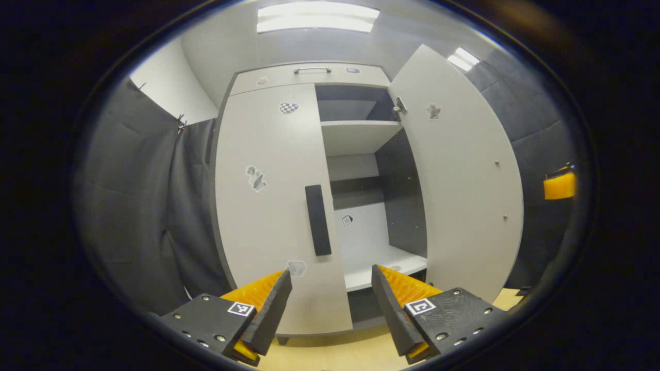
(1) How far is it from the point at (253,78) over to the shelves at pixel (358,135), in cm? Digits only.
Solution: 42.5
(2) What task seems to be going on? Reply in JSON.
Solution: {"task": "opening or closing a cabinet door"}
(3) In this picture, how far from the camera is the shoe cabinet at pixel (310,77), in cm? Digits only.
Solution: 40.5
(4) Between the shoe cabinet at pixel (310,77) and the point at (401,252), how far is it, in cm? Digits only.
Solution: 75.3
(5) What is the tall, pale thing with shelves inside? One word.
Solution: Cabinet
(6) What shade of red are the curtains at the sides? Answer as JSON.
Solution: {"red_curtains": false, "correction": "the hanging fabric at the sides is dark grey or black"}
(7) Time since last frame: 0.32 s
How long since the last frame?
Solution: 0.32 s
